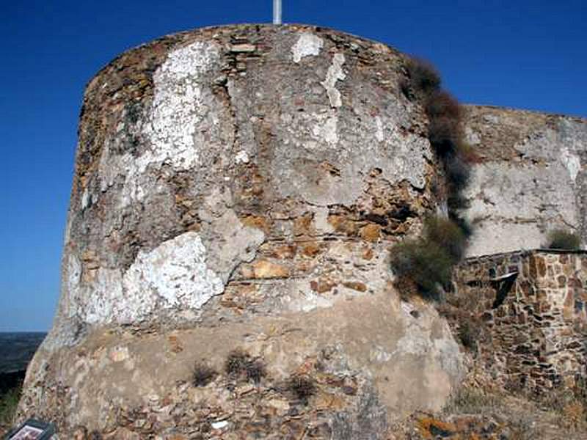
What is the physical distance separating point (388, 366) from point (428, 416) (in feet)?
1.94

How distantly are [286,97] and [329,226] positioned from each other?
1.44 meters

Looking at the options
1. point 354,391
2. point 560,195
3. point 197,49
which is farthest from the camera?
point 560,195

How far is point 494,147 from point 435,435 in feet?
17.3

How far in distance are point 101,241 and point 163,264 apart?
1015mm

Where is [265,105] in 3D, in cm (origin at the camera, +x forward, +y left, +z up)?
(655, 29, 120)

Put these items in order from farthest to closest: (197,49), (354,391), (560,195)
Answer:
(560,195)
(197,49)
(354,391)

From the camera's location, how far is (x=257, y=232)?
20.5 ft

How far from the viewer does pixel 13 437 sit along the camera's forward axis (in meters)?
5.98

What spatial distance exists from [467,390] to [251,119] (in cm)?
366

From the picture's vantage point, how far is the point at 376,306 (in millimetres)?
6270

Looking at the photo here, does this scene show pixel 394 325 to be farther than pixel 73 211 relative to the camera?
No

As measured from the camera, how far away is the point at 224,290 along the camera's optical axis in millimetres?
6098

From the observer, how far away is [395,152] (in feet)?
22.6

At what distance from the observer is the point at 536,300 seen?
6.52 meters

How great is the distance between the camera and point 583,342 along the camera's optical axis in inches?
256

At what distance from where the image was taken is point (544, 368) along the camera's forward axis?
6441 mm

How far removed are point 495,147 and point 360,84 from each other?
370 cm

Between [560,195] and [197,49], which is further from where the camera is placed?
[560,195]

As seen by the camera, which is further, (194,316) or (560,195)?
(560,195)

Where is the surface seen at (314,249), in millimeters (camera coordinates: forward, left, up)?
(6266, -209, -297)

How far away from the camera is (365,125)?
6.72m

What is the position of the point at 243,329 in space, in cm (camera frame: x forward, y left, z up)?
(592, 47, -103)
